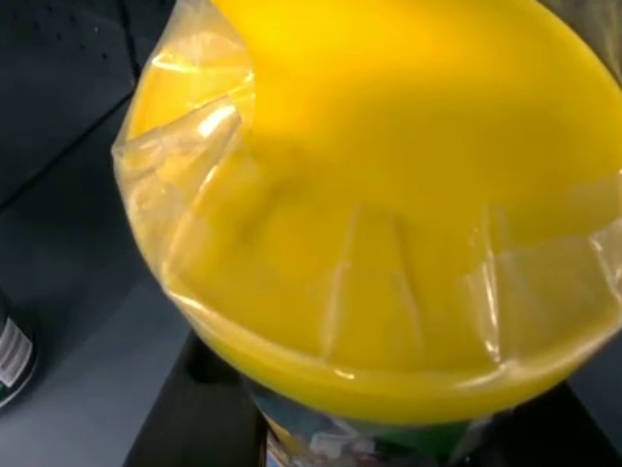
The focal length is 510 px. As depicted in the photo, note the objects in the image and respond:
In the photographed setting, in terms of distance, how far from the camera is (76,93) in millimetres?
414

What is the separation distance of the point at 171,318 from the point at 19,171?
0.167 m

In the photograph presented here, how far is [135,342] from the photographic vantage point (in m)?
0.296

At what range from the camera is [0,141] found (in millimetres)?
377

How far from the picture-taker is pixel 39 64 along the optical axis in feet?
1.410

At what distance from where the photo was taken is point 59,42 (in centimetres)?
43.6

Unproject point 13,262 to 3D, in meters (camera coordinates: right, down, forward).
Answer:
(-0.188, 0.019, 0.319)

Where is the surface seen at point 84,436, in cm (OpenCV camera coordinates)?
(-11.9, 10.7, 26.3)

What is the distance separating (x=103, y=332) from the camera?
29.7 cm

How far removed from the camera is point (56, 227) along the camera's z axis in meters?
0.338

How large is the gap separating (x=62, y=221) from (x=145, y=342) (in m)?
0.109

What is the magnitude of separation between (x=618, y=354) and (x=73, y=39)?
0.470 metres

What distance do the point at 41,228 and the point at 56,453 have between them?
0.149 metres

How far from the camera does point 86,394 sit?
275 millimetres

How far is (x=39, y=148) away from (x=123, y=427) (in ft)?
0.734

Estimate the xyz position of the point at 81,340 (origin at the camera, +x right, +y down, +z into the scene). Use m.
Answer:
(-0.134, 0.063, 0.293)

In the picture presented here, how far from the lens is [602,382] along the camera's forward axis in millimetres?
315

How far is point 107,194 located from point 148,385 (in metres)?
0.145
